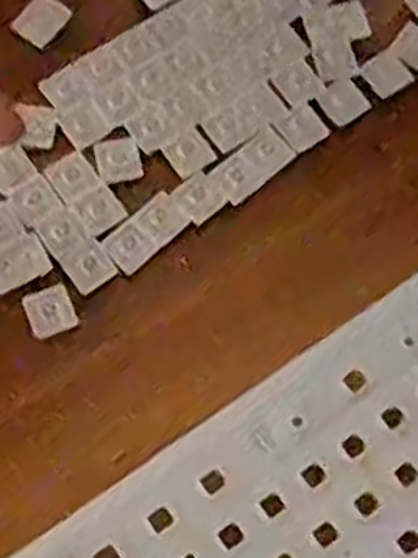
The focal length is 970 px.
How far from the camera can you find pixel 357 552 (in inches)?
14.09

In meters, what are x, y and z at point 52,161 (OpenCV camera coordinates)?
(-0.065, -0.049, 0.396)

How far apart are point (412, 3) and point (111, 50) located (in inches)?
5.35

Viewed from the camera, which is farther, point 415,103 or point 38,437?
point 415,103

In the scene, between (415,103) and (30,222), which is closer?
(30,222)

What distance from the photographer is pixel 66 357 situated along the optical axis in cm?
37.7

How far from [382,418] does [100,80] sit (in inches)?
7.01

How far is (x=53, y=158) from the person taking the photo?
1.300ft

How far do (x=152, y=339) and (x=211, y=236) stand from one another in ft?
0.160

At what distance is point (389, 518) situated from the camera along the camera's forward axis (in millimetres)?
362

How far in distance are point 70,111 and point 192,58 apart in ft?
0.189

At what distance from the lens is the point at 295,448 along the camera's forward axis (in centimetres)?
36.8

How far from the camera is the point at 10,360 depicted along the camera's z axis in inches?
14.76

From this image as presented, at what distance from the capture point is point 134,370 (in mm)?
380

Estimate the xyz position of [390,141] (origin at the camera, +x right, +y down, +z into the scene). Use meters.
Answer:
(0.077, -0.059, 0.419)

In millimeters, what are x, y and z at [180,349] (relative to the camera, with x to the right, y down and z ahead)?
(-12, 28, 387)

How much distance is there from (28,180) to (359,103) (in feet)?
0.471

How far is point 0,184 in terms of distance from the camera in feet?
1.271

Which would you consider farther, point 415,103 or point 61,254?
point 415,103

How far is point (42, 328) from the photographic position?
1.226 feet

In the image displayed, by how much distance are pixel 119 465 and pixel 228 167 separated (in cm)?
12.8
